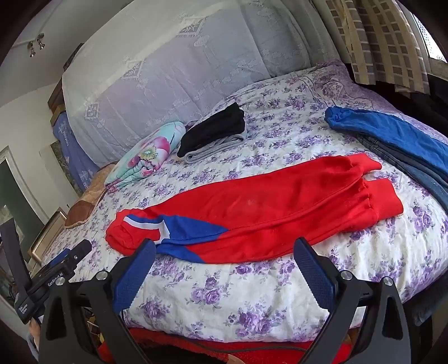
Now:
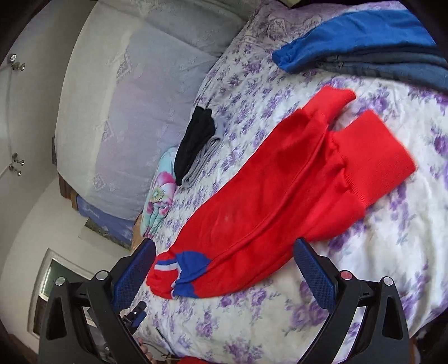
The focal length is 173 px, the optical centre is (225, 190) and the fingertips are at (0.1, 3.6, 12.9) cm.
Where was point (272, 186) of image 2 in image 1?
[310, 192]
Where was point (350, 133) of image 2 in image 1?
[375, 184]
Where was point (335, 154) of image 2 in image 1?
[365, 190]
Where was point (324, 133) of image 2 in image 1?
[359, 177]
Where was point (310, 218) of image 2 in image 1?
[347, 216]
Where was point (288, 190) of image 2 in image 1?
[326, 198]
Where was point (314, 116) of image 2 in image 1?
[357, 165]
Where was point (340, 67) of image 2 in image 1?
[375, 148]
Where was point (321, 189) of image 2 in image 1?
[353, 204]
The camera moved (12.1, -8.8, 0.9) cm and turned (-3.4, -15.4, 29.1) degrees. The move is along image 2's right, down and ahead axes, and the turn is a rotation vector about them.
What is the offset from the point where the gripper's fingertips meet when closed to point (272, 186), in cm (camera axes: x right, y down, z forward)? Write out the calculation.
Same point in image 1: (310, 192)
Lens distortion: too large to triangulate
Estimated depth ≈ 20.1 cm
Right of the camera ≈ 5.6 cm
Down from the camera ≈ -0.6 cm
From the fingertips = (right, down, depth) - fingertips = (5.6, -0.6, 20.1) - (0.1, 3.6, 12.9) = (5.5, -4.2, 7.2) cm
Between the fingers? no
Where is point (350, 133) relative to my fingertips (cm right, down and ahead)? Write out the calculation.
Same point in image 1: (375, 184)
Lens distortion: too large to triangulate
Estimated depth ≈ 11.2 cm
Right of the camera ≈ 10.6 cm
Down from the camera ≈ -4.8 cm
From the fingertips = (right, down, depth) - fingertips = (10.6, -4.8, 11.2) - (0.1, 3.6, 12.9) = (10.5, -8.4, -1.7) cm
Between the fingers? no
